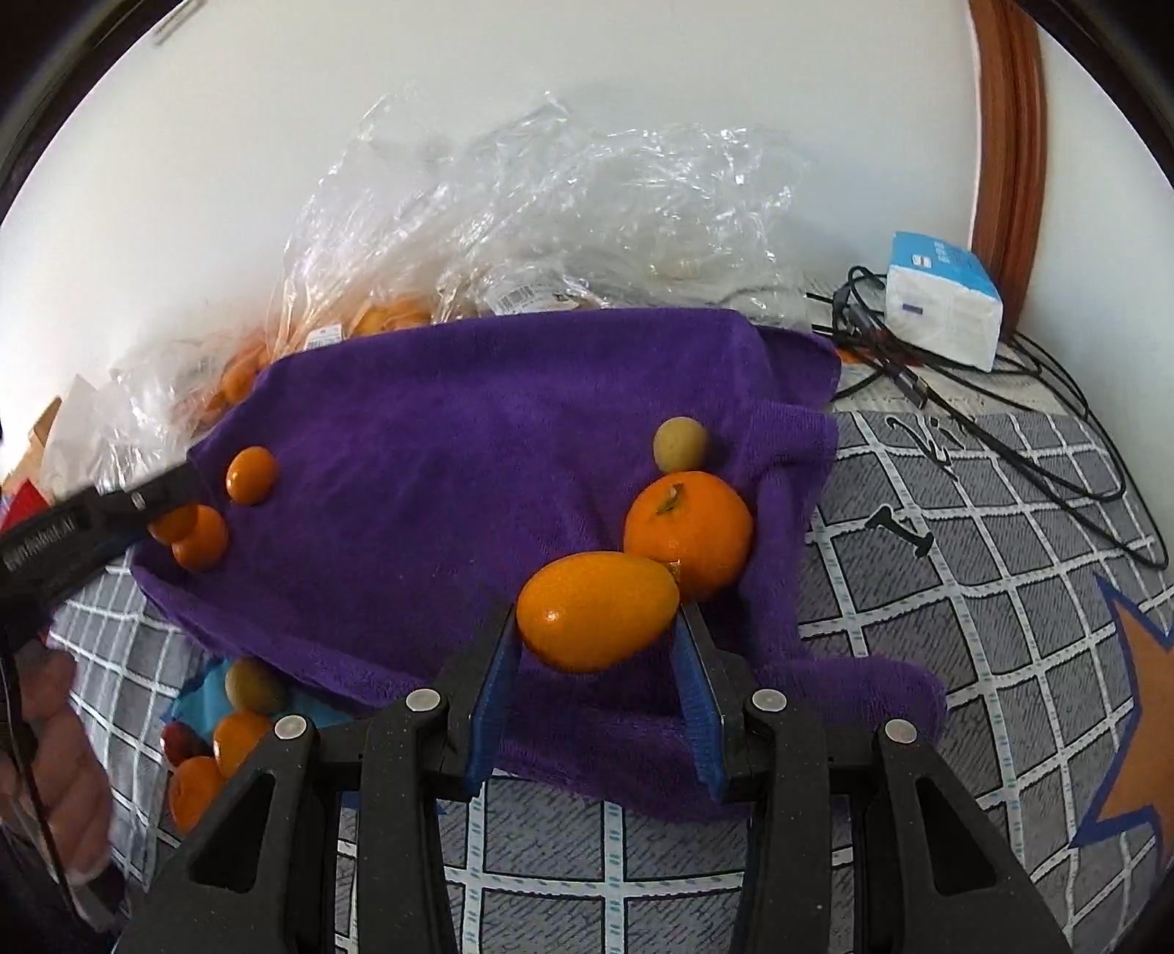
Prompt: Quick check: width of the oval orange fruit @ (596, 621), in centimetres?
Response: It measures about 4.0 cm.

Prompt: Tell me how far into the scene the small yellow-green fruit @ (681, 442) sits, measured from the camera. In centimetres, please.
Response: 17.4 cm or so.

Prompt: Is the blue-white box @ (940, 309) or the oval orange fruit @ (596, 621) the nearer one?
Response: It's the oval orange fruit.

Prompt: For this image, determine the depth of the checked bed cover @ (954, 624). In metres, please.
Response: Close to 0.116 m.

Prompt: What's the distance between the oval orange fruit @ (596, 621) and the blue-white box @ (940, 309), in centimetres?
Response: About 29.8 cm, straight-line.

